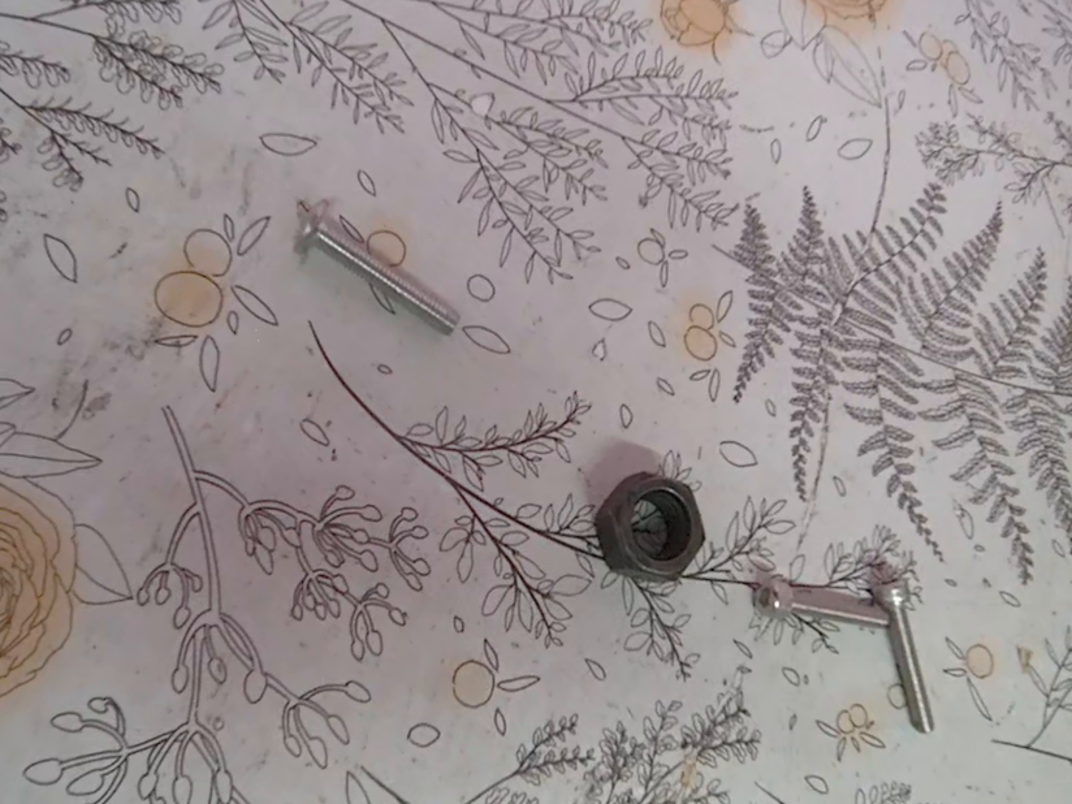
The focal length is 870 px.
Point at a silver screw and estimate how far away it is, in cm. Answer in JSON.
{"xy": [315, 225], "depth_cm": 18.7}
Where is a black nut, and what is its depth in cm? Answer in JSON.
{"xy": [653, 513], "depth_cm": 20.1}
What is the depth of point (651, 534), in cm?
20.0
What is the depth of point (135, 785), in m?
0.16
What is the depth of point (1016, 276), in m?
0.25
